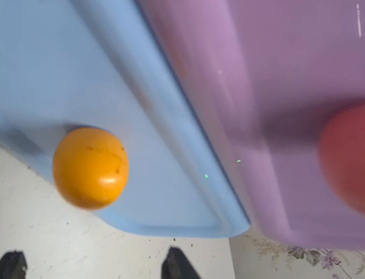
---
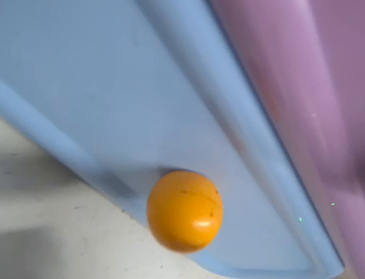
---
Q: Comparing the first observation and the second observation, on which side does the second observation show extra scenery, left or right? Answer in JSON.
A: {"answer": "left"}
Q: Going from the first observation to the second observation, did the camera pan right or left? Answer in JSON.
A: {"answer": "left"}
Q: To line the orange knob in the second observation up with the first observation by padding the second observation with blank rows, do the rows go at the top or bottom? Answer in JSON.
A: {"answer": "bottom"}
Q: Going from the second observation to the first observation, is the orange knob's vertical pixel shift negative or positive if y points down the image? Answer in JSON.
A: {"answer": "negative"}
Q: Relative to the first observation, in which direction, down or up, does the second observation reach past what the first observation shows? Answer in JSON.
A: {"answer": "up"}
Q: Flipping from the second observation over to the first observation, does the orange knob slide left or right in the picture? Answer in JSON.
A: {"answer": "left"}
